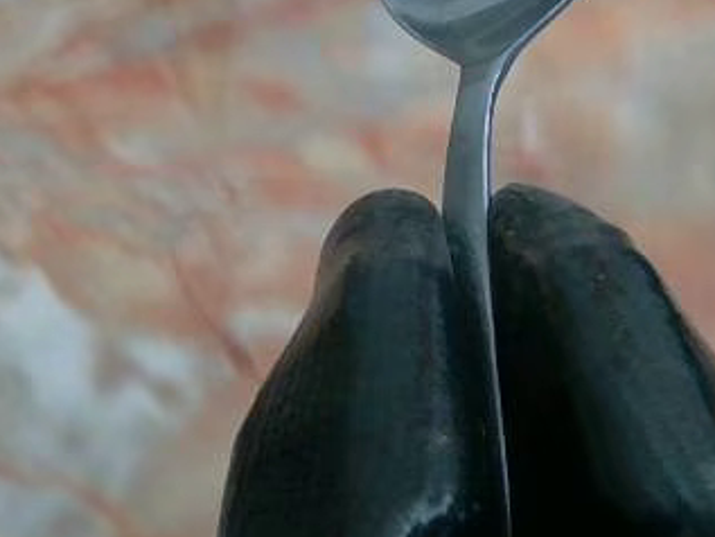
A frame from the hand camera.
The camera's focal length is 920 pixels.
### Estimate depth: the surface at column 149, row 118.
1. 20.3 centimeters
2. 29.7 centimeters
2

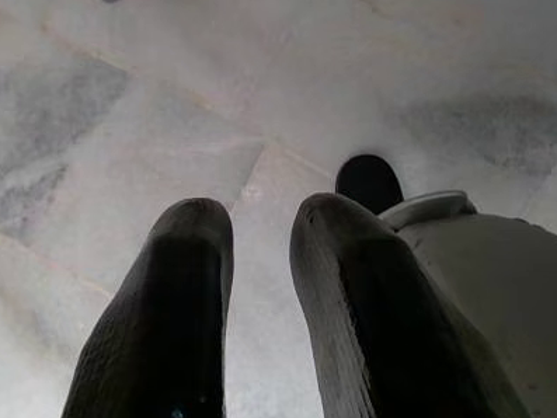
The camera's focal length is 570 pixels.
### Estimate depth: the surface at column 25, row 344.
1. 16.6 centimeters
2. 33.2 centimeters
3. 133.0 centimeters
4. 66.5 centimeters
4

